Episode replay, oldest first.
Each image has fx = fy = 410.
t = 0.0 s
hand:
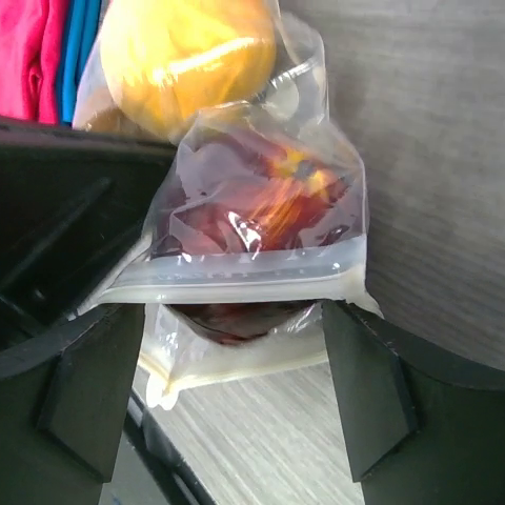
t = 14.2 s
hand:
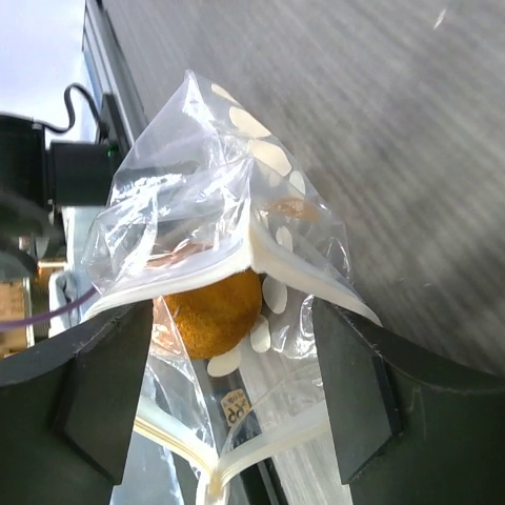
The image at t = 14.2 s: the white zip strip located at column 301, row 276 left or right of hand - Right.
